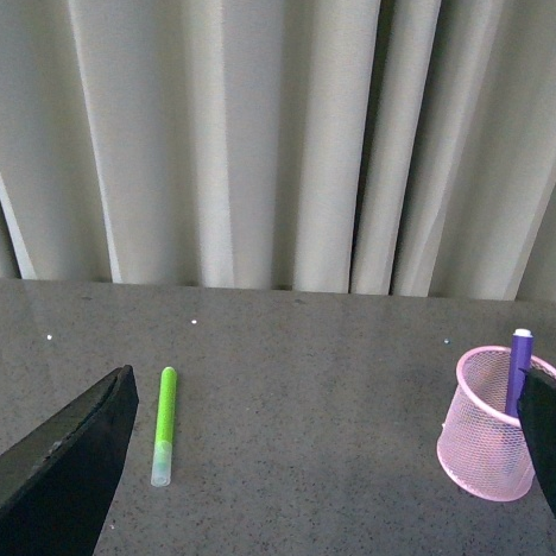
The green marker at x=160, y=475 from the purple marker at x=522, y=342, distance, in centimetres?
31.9
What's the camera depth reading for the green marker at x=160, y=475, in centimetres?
39.1
